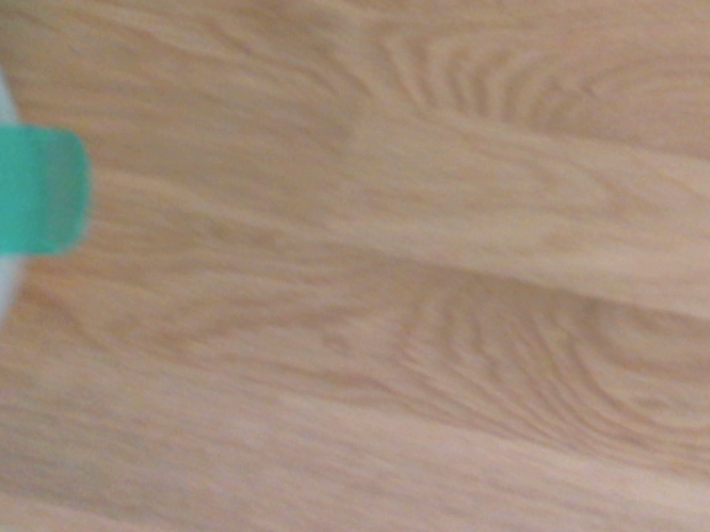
From the look of it, the surface at (134, 380) is 35.0 cm from the camera.
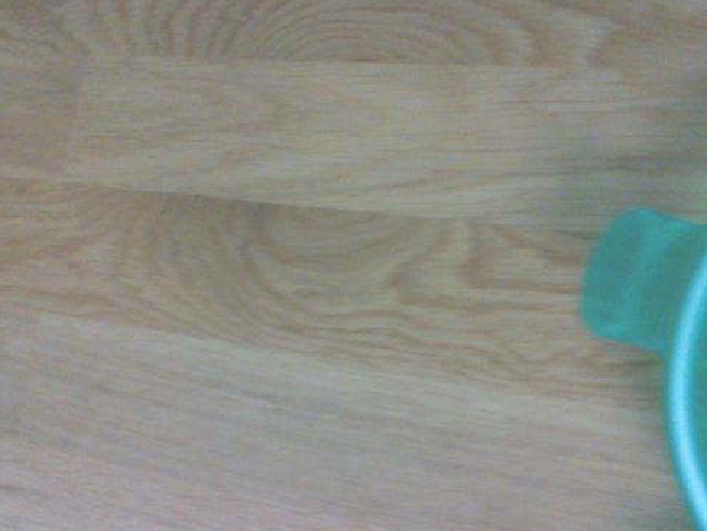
From the look of it, the surface at (354, 162) is 29.8 cm from the camera.
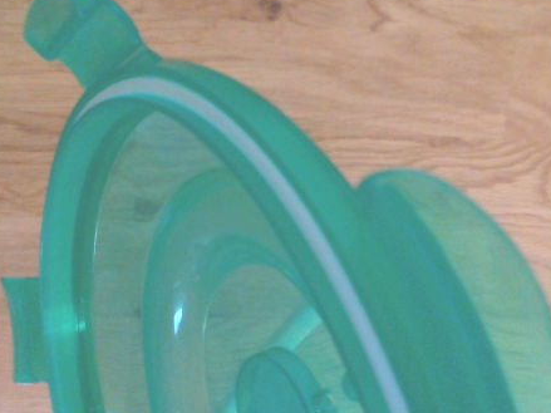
From the look of it, the surface at (537, 68) is 42.1 cm from the camera.
